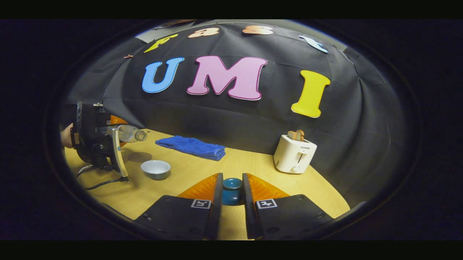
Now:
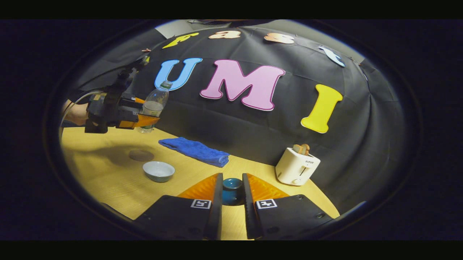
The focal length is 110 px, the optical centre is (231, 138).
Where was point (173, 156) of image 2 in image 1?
[170, 154]
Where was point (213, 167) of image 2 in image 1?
[210, 161]
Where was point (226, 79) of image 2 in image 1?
[210, 75]
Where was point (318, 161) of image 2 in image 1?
[314, 146]
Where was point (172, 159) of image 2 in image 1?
[169, 157]
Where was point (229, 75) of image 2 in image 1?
[212, 70]
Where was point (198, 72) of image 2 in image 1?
[181, 71]
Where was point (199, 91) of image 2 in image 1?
[185, 88]
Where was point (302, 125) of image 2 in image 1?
[293, 111]
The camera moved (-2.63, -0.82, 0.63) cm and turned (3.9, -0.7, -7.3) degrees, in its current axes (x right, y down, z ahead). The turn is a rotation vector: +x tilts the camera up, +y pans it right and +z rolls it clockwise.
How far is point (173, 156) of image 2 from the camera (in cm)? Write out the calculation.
In image 1: (170, 154)
Lens distortion: too large to triangulate
Depth by eye: about 38.3 cm
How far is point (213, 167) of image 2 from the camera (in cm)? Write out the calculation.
In image 1: (210, 161)
Lens distortion: too large to triangulate
Depth by eye: about 39.6 cm
